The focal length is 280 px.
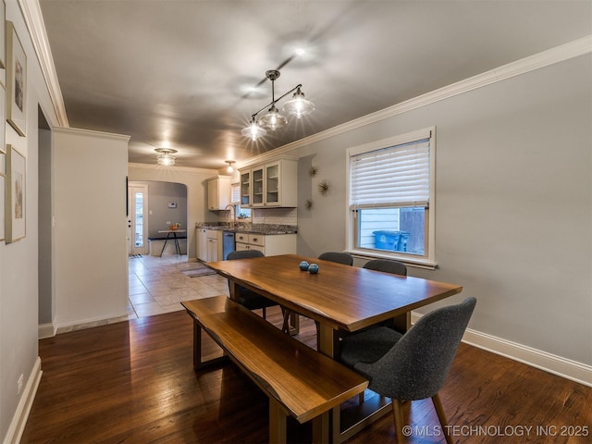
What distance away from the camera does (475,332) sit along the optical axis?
263 cm

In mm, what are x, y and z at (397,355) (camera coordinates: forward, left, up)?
(1258, -455, -600)

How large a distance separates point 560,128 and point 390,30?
59.0 inches

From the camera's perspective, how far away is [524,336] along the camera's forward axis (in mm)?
2336

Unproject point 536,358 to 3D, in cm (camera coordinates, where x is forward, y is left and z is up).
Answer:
(227, -194, -111)

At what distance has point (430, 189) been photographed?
115 inches

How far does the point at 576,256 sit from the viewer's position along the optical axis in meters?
2.07

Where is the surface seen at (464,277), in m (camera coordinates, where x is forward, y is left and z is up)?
(2.68, -1.61, -0.53)

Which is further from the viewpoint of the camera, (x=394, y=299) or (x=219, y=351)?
(x=219, y=351)

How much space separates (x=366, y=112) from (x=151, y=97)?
2409 mm

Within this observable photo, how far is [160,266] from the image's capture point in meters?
6.63

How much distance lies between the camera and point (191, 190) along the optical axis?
7297 millimetres

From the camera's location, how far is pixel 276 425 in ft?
4.09

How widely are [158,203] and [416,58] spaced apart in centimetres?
871

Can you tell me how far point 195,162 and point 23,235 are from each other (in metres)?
5.09

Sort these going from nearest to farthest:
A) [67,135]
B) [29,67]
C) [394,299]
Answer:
1. [394,299]
2. [29,67]
3. [67,135]

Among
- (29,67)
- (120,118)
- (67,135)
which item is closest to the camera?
(29,67)

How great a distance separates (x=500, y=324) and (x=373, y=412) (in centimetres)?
153

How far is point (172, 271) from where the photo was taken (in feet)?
19.9

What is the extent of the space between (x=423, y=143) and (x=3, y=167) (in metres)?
3.27

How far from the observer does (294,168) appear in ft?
15.4

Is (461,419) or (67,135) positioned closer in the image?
(461,419)

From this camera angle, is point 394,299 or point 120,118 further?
point 120,118
